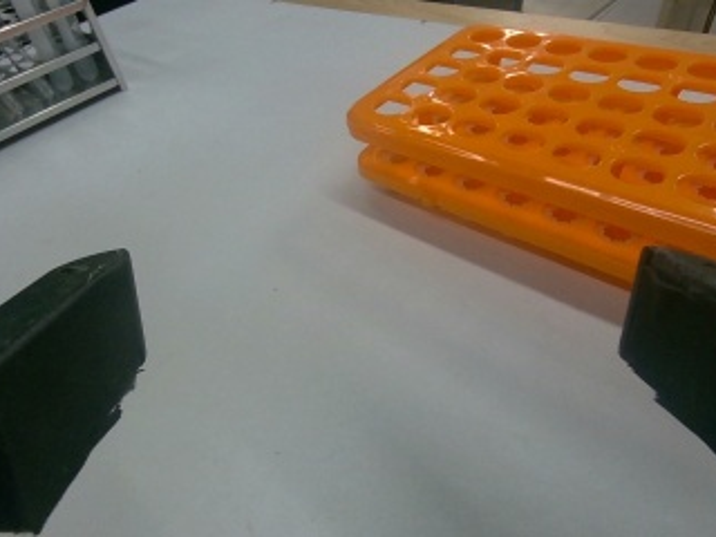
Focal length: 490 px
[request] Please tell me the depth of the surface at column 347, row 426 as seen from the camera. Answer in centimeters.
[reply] approximately 17.3 centimeters
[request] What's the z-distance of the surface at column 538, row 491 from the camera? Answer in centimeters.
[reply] approximately 15.1 centimeters
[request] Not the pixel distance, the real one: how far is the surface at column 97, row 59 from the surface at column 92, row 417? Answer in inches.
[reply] approximately 16.7 inches
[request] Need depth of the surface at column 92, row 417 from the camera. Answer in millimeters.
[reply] approximately 67 millimeters
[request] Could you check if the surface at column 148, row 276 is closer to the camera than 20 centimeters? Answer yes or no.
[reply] no
